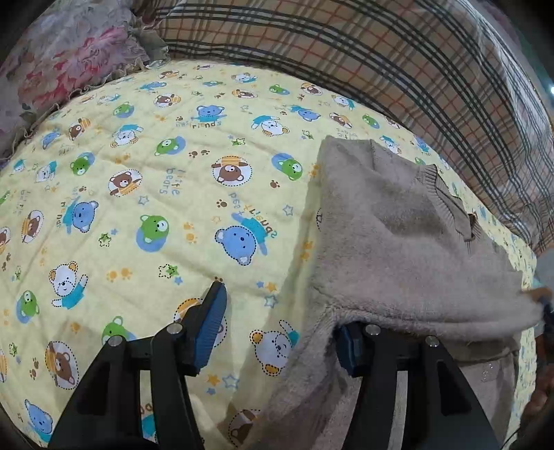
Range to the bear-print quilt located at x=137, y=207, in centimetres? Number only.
12.9
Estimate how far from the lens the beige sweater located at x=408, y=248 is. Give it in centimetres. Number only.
13.6
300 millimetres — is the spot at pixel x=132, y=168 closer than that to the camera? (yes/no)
yes
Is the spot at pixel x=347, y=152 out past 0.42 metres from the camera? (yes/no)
no
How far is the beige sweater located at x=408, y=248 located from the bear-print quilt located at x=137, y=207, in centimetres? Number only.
20.0
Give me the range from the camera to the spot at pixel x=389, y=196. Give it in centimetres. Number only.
15.9
